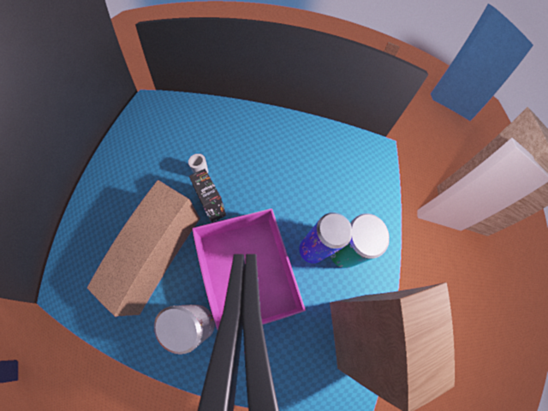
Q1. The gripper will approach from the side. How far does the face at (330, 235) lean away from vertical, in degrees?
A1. 90 degrees

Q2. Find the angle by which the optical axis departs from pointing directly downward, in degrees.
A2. 24 degrees

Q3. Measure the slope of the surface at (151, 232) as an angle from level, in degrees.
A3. 0 degrees

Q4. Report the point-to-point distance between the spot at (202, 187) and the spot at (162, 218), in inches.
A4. 3 inches

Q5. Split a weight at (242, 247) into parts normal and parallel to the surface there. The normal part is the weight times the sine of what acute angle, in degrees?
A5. 90 degrees

